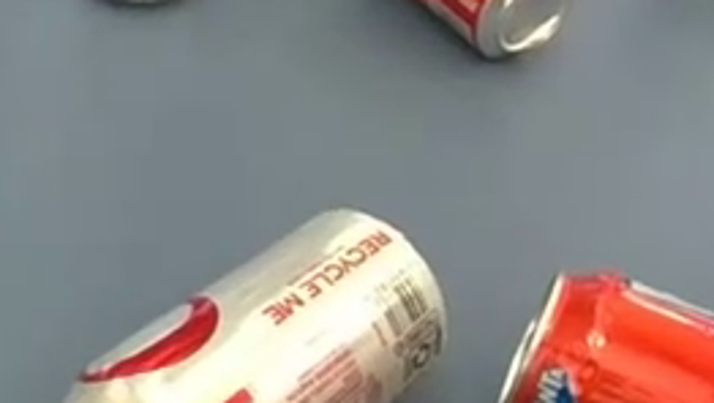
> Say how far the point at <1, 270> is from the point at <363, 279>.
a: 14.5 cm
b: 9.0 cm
a
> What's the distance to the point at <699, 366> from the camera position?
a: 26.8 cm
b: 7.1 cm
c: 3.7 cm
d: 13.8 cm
a
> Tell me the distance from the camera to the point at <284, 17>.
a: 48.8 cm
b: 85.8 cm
a
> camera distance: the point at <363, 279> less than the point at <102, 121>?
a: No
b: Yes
b
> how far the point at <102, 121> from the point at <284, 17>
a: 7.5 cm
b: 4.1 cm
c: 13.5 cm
c
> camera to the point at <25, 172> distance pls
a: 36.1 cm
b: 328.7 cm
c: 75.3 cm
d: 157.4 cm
a
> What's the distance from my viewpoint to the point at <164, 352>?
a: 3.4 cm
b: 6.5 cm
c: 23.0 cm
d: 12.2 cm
c
